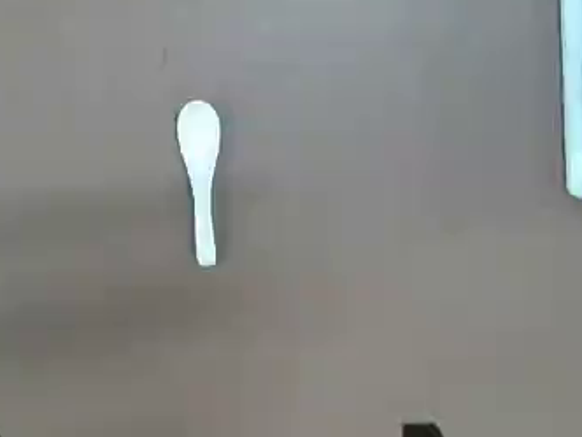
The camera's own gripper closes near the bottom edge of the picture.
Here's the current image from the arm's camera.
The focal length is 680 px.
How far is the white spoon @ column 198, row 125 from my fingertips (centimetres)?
44.8 cm

